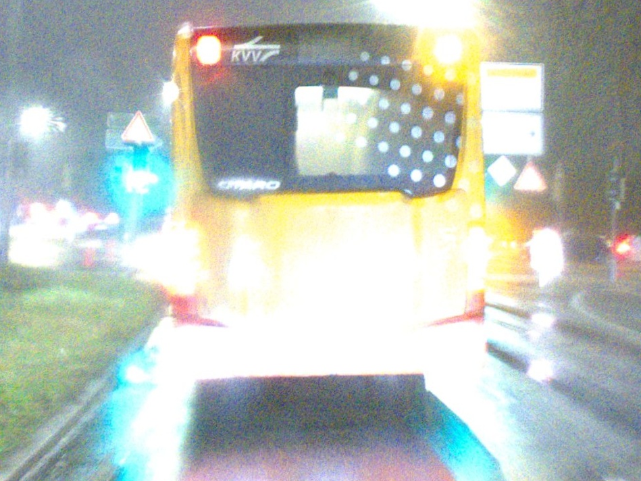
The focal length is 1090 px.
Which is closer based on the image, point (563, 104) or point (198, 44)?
point (198, 44)

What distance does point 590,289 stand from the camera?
25.3 m

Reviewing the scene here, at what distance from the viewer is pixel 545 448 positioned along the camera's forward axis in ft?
25.0

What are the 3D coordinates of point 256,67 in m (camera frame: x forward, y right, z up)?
(8.08, -0.48, 1.23)

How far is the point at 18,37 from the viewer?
17.9 m

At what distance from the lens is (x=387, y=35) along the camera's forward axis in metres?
8.15

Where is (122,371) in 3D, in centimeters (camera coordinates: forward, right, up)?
(1113, -201, -127)

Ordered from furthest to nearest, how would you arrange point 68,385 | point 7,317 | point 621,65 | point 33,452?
point 621,65
point 7,317
point 68,385
point 33,452

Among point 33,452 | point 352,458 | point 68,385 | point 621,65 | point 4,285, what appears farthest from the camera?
point 621,65

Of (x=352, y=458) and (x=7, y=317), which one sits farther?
(x=7, y=317)

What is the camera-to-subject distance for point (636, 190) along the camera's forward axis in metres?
31.4

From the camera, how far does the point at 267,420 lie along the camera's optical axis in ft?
28.2

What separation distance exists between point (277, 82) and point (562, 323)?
1803 centimetres

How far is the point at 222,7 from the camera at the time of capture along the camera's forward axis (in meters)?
8.01

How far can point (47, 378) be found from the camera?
1017 centimetres

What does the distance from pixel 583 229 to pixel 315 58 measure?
17747 mm

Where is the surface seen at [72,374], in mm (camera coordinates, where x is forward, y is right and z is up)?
(10525, -2389, -1227)

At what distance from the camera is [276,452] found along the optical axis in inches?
302

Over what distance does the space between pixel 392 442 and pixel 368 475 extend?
38 centimetres

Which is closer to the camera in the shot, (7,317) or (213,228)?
(213,228)

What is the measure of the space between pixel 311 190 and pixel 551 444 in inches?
96.3

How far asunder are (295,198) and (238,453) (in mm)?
1828

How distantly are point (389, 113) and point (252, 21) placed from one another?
120 centimetres
